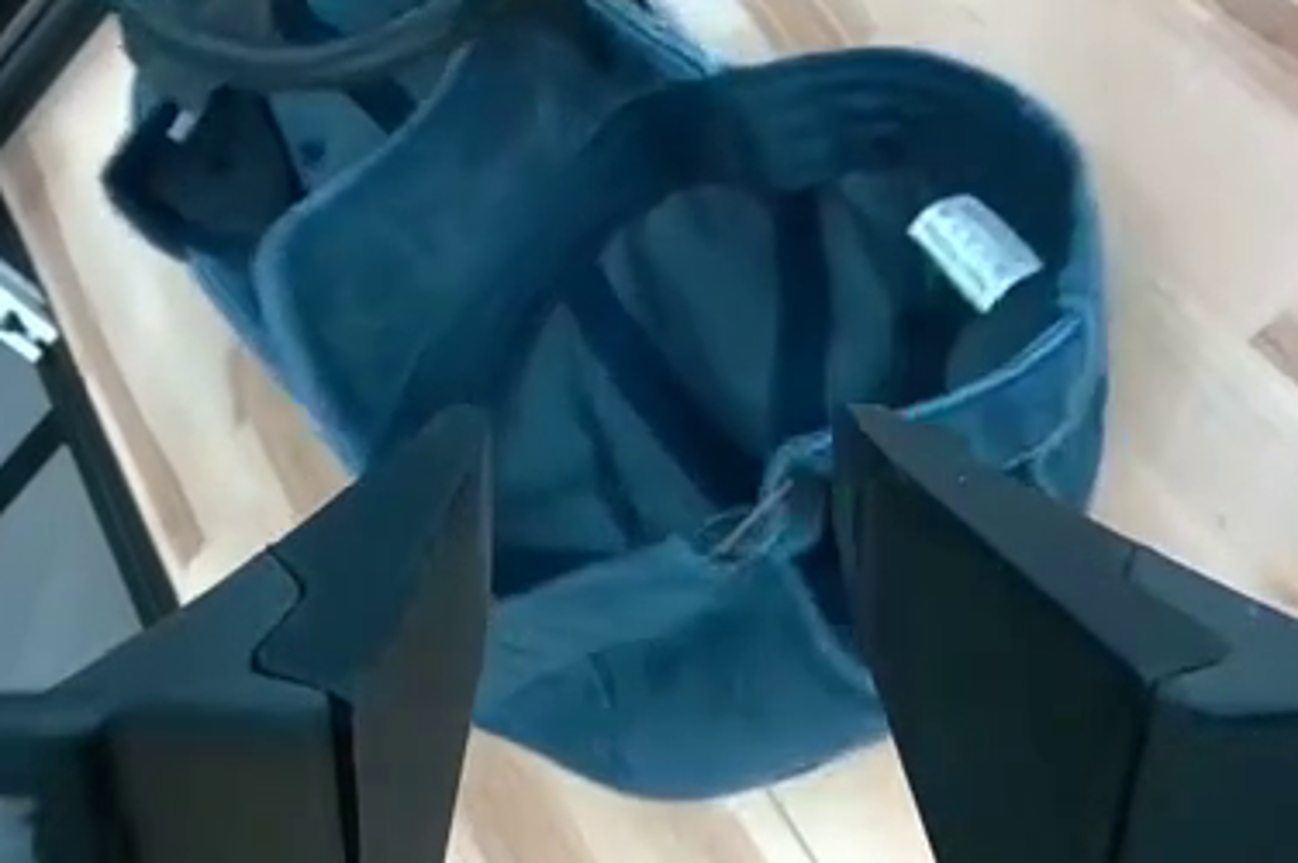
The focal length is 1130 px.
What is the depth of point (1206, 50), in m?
0.282
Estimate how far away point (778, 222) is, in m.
0.310
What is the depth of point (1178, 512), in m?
0.265
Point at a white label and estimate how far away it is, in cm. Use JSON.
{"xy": [975, 250], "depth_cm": 26.2}
